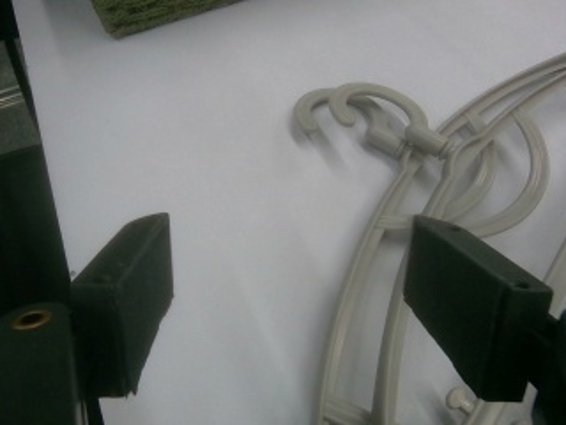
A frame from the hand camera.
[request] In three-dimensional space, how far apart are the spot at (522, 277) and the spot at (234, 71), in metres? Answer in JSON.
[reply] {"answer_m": 0.274}
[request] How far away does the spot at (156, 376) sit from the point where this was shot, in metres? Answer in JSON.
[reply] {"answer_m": 0.185}
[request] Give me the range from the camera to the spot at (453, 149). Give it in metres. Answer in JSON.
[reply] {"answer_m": 0.262}
